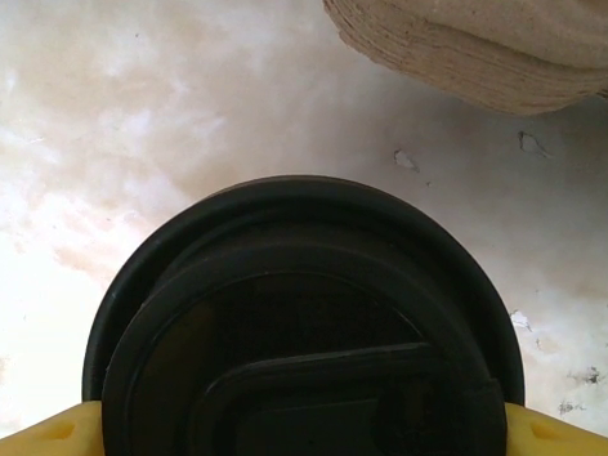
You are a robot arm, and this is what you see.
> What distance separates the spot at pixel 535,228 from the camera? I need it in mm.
about 209 millimeters
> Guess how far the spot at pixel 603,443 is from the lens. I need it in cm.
about 7 centimeters
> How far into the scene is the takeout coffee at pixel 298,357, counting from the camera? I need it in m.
about 0.09 meters
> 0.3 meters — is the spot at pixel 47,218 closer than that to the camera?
yes
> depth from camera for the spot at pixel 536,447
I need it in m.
about 0.07 meters
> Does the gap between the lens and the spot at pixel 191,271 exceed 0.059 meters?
yes
